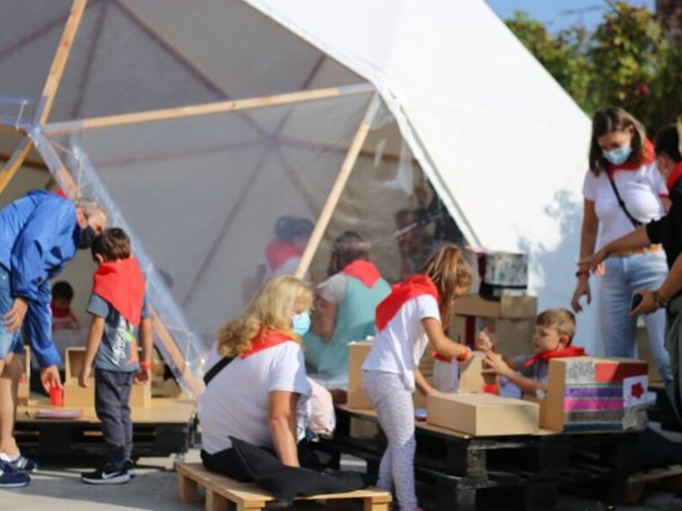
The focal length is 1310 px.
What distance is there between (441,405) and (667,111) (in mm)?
8349

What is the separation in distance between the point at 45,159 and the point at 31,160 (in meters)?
4.15

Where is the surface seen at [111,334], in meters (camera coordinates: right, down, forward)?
(-1.21, 0.42, 6.96)

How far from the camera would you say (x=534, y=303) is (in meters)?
7.69

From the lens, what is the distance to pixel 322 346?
335 inches

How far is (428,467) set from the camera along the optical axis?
6.21 m

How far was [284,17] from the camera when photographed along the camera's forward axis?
915cm

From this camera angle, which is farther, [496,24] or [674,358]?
[496,24]

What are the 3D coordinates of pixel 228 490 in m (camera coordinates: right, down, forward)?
(-0.50, 1.04, 5.85)

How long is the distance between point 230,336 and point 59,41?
4649mm

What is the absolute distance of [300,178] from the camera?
9074mm

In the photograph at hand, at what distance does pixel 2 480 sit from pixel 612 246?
3317 millimetres

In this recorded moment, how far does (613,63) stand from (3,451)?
10772 millimetres

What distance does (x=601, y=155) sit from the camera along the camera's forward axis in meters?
7.21

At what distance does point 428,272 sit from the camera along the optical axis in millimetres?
6232

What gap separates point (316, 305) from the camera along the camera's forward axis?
8597 millimetres

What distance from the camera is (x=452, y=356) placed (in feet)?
20.4

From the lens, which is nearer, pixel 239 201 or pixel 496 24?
pixel 239 201

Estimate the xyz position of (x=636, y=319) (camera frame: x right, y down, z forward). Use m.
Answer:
(1.61, 0.35, 7.17)

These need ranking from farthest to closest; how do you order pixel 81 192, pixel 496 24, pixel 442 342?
pixel 496 24, pixel 81 192, pixel 442 342

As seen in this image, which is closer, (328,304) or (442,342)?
(442,342)

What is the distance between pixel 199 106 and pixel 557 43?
44.5ft

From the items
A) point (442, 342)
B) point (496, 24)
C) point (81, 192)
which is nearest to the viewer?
point (442, 342)
